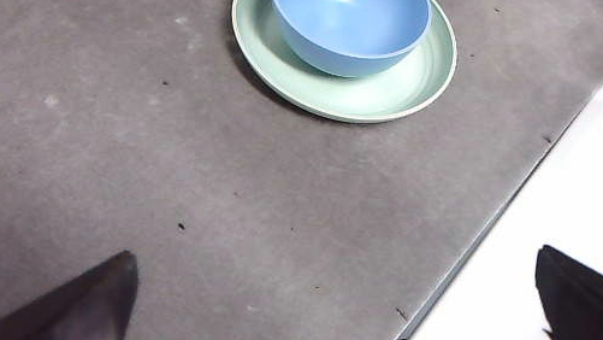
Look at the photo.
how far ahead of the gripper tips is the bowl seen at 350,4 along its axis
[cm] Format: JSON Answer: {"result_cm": 42}
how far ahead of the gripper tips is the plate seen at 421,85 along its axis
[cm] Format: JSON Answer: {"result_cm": 36}
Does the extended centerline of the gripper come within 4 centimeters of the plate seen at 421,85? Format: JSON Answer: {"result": false}
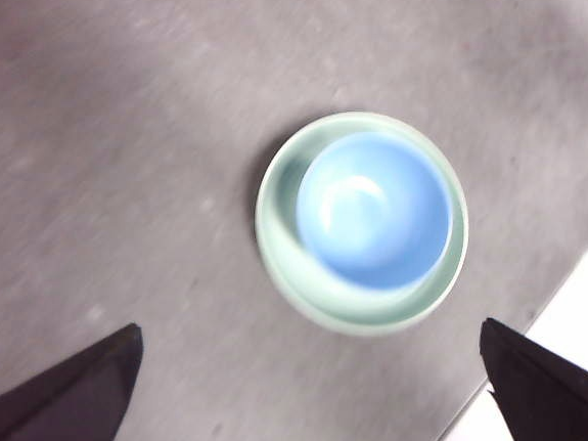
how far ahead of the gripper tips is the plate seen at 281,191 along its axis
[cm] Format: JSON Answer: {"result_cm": 30}
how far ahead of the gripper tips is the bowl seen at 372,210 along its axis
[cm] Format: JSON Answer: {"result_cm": 31}
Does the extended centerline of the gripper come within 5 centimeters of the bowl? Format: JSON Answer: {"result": false}
